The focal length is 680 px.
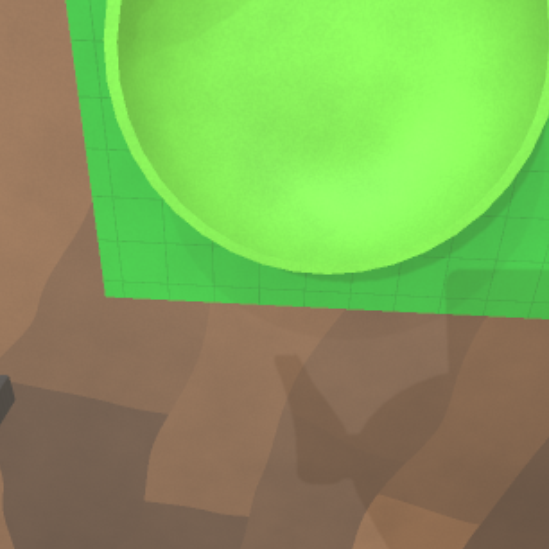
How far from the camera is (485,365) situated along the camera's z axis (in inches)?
9.01

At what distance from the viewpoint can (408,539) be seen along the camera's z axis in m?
0.28

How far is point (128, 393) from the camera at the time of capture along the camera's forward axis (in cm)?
24.4

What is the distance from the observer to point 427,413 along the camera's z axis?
0.24m

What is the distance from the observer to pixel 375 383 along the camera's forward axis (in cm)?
23.5

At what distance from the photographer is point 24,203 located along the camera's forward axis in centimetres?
20.7

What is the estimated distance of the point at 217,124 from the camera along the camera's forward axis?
0.606 feet

